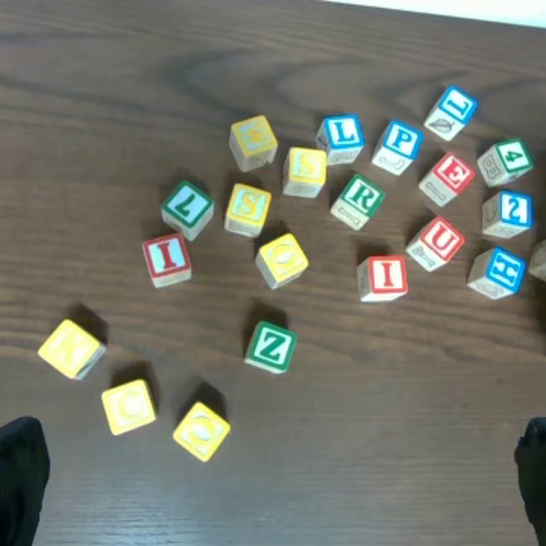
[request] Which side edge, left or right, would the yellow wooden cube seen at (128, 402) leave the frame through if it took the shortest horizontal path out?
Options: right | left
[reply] left
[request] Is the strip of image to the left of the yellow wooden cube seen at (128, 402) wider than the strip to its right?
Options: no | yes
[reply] no
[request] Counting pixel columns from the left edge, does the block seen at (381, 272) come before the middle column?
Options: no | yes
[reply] no
